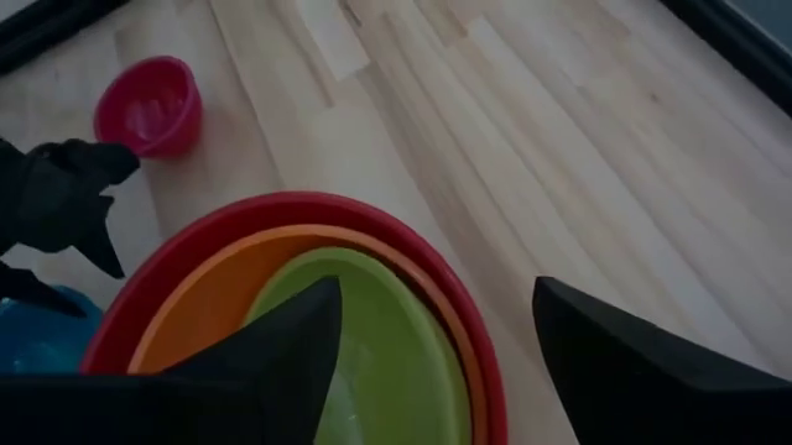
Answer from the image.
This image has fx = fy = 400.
with the orange bowl at (x=202, y=313) as reference, is the pink bowl at (x=146, y=116) up or down in the image
Return JSON. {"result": "up"}
To reach where the orange bowl at (x=202, y=313) sits, must the pink bowl at (x=146, y=116) move closer to the camera or farther from the camera? Return JSON. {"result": "closer"}
Does the pink bowl at (x=146, y=116) measure less than 6.6 in in width? Return JSON. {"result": true}
